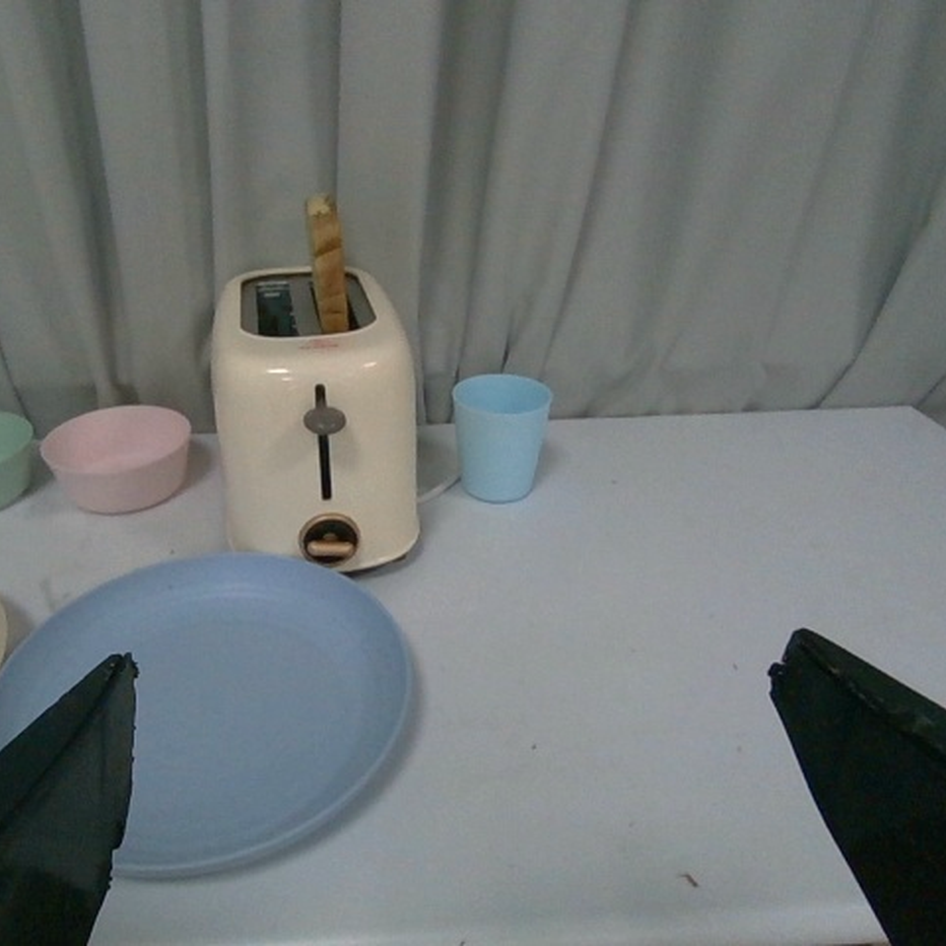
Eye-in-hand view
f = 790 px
From the wrist cam's point of view, where is the blue plate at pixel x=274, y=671 relative to the gripper's aim, horizontally and vertically, in inches? left 2.4, down 10.3
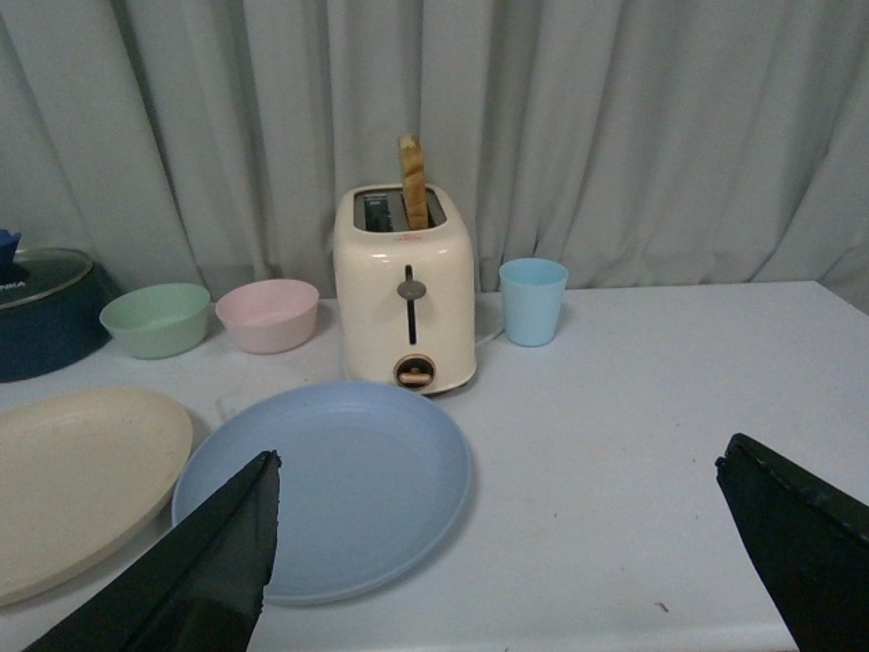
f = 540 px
From the wrist cam's point of view, where is the blue plate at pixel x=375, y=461 relative to the gripper's aim, horizontally and vertically, in inches? left 2.4, down 10.3
